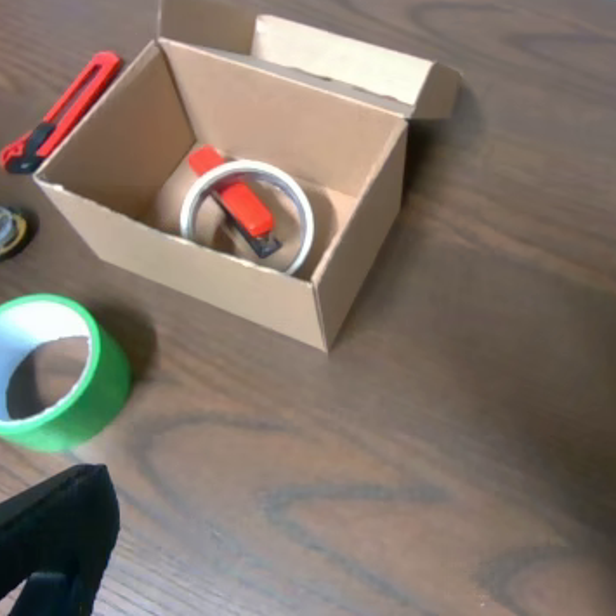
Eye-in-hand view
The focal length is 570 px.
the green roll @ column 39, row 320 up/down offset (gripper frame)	9.4 cm down
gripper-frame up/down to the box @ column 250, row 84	4.6 cm up
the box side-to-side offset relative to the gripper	9.2 cm to the left
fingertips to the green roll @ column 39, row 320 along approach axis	25.9 cm
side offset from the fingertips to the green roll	22.7 cm to the left
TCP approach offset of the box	34.9 cm
